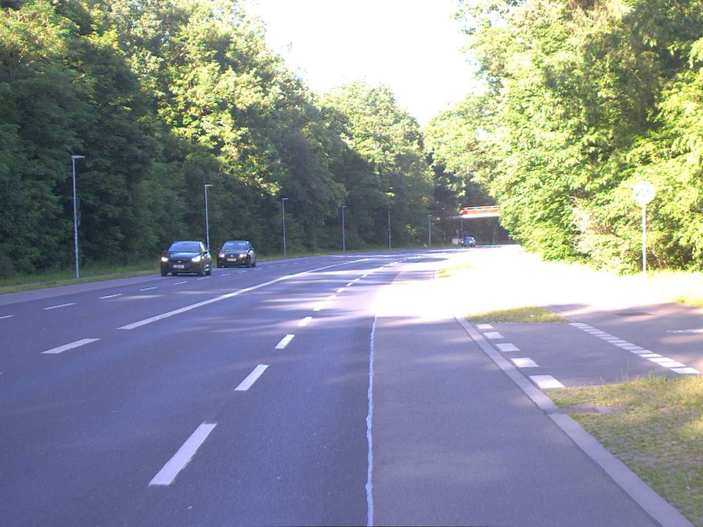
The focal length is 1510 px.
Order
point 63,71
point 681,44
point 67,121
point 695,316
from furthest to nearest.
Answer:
point 67,121, point 63,71, point 681,44, point 695,316

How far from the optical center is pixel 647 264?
50377 millimetres

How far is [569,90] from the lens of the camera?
2036 inches

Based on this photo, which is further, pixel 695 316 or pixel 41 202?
pixel 41 202

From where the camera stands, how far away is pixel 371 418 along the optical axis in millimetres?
12789

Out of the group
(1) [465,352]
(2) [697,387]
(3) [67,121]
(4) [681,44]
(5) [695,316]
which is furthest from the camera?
(3) [67,121]

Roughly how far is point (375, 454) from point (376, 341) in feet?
38.3

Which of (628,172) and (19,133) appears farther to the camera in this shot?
(19,133)

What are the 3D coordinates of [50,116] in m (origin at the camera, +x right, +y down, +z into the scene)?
(-13.72, -6.68, 68.84)

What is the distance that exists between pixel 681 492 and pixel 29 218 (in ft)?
187

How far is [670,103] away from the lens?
4957cm

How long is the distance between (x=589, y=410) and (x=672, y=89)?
121 feet

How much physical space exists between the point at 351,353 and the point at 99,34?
56876mm

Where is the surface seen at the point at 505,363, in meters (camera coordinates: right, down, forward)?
(1.93, 1.25, 18.91)

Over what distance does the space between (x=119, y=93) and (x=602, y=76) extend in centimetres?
2885

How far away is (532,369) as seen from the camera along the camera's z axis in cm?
1821

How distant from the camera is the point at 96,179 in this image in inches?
2906

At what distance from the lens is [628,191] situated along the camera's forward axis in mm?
51365

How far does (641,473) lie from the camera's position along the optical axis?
10.0 m

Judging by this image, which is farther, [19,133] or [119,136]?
[119,136]

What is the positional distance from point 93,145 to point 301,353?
170ft

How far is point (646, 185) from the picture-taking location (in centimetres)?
4212

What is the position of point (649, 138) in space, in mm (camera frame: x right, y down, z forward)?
(10025, -4197, 50536)
